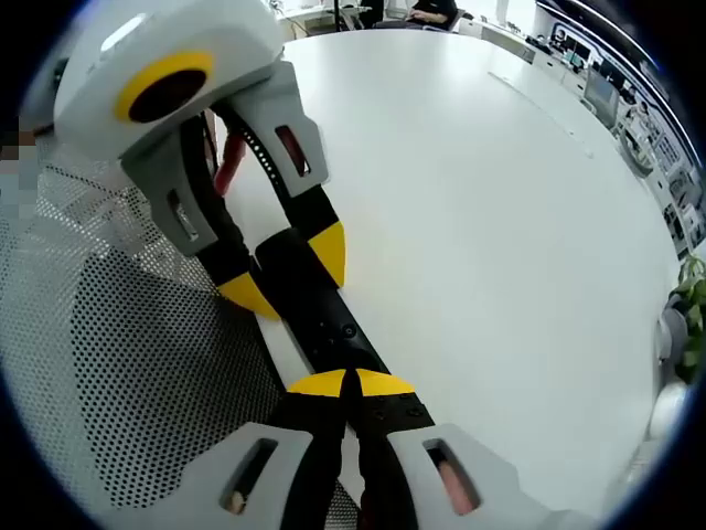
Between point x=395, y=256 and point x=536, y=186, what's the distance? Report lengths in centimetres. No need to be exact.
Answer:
Estimated: 20 centimetres.
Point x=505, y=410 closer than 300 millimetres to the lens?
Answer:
yep
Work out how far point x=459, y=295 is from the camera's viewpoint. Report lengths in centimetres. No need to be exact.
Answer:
Its depth is about 16 centimetres.
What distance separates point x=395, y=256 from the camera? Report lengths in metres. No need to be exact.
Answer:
Around 0.17 metres.
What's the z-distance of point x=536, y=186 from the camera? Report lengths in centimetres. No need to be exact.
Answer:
Close to 20 centimetres.
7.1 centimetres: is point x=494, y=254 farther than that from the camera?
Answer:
yep
